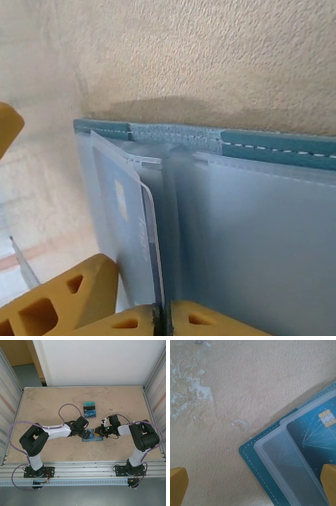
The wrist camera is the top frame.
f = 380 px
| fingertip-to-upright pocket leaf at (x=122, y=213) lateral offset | left by 0.5 in |
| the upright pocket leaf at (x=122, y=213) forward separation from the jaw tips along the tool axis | 1.3 in |
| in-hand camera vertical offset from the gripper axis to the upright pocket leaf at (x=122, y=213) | up by 0.4 in |
